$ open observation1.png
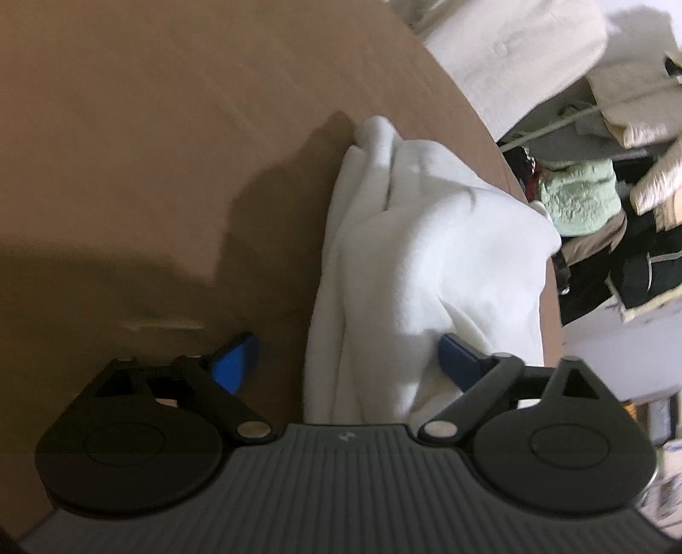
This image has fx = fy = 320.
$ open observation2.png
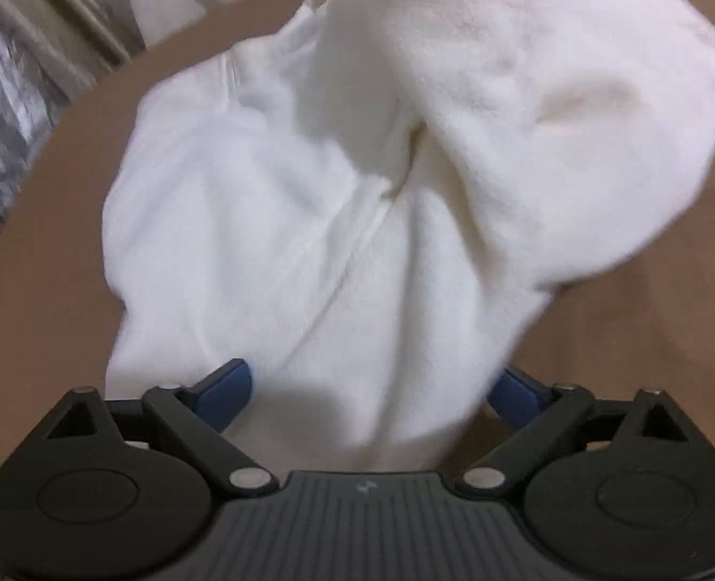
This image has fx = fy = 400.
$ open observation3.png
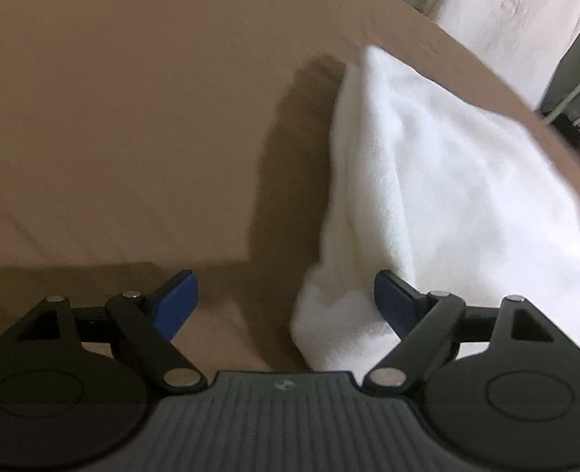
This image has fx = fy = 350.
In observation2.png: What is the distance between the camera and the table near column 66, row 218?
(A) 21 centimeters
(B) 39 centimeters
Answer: B
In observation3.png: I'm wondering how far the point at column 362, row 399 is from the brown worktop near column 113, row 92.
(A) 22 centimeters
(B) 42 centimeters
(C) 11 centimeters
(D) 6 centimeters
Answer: A
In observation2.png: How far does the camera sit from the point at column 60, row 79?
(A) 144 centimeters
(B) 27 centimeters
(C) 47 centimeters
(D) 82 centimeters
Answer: D
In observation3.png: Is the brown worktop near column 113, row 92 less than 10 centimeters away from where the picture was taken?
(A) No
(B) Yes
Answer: A
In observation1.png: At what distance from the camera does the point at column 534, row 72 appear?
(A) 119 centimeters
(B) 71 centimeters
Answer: B
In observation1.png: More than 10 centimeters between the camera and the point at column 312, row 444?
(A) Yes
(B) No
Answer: B
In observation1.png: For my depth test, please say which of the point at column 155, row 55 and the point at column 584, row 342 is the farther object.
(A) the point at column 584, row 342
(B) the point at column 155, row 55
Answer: A
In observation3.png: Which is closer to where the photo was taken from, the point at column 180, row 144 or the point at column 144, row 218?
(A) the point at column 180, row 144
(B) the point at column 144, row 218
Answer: B
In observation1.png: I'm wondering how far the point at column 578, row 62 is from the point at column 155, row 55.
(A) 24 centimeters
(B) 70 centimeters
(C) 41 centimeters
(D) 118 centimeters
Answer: D
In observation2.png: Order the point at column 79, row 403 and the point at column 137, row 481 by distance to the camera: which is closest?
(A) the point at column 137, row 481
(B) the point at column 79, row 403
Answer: A
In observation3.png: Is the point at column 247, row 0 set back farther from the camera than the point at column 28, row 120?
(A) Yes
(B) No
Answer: A
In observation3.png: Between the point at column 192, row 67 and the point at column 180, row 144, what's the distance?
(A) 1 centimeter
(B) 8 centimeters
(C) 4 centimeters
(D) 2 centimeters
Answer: B
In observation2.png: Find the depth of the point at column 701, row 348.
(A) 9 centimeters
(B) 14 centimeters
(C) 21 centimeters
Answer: B
